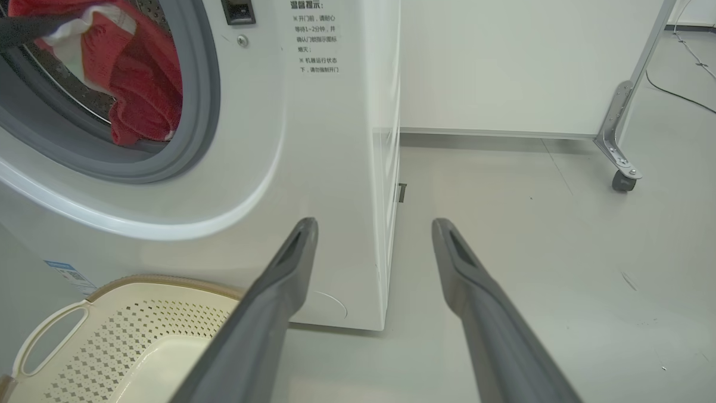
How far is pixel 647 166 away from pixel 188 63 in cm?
108.6

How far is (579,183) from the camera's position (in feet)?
2.45

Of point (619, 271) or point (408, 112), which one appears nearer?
point (619, 271)

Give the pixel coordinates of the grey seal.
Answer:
(202,105)

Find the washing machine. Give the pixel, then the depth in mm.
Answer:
(316,164), 272 mm

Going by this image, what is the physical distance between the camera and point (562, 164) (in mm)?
822

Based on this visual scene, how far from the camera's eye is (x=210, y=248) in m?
0.37

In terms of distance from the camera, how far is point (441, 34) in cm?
71.2

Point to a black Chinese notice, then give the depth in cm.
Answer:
(316, 40), 21.0 cm

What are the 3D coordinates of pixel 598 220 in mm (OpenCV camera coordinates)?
(544, 42, 637)

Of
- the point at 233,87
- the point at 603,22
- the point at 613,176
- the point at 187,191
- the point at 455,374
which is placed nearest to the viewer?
the point at 233,87

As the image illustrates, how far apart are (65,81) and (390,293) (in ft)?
1.89

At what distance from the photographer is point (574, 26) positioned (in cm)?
65.2

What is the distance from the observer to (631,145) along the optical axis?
868 mm

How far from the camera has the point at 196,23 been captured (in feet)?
0.74

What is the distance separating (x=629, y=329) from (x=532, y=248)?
20.5 cm

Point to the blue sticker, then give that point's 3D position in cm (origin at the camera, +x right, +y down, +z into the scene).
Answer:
(65, 275), at (-51.0, 12.9, 48.8)

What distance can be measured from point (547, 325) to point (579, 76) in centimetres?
61.5

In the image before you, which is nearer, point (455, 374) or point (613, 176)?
point (455, 374)

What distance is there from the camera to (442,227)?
0.356 feet

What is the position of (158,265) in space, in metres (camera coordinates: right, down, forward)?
(-0.287, 0.092, 0.412)
